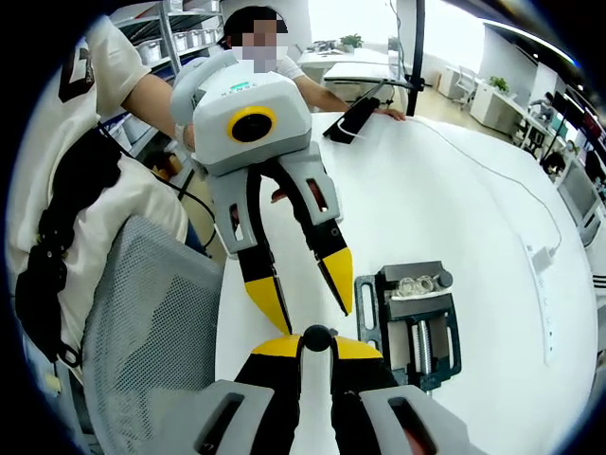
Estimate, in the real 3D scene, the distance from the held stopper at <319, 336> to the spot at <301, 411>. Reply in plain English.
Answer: The distance separating the held stopper at <319, 336> and the spot at <301, 411> is roughly 14.9 cm.
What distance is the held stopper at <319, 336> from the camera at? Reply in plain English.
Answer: The z-distance from the camera to the held stopper at <319, 336> is 11.9 cm.
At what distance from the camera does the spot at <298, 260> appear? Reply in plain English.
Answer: Along the camera's viewing axis, the spot at <298, 260> is 27.4 cm out.
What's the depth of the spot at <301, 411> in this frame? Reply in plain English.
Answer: Seen from the camera, the spot at <301, 411> lies at a depth of 17.0 cm.
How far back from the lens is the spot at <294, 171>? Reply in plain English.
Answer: The spot at <294, 171> lies at roughly 13.9 cm from the camera.
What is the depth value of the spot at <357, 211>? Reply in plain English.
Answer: The distance from the camera to the spot at <357, 211> is 30.9 cm.
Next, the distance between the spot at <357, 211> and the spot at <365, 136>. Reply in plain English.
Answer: The real-world distance between the spot at <357, 211> and the spot at <365, 136> is approximately 24.0 cm.
